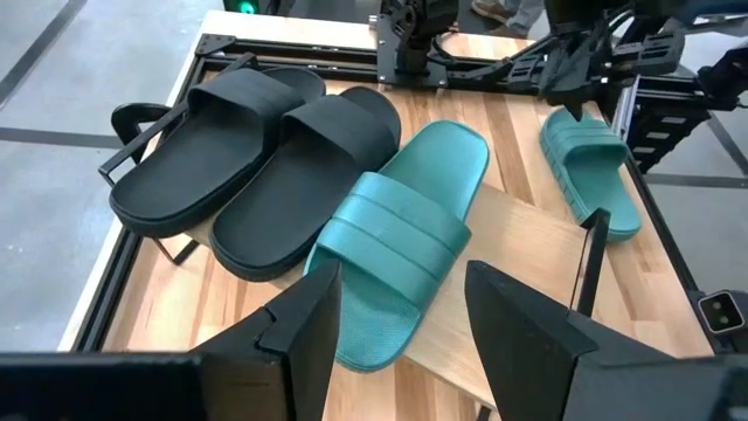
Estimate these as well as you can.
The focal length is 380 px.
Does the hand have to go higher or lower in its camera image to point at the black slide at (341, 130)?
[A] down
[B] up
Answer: [B] up
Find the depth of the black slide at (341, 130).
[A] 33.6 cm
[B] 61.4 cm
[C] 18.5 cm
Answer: [A] 33.6 cm
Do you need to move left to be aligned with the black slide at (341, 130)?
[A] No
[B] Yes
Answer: [B] Yes
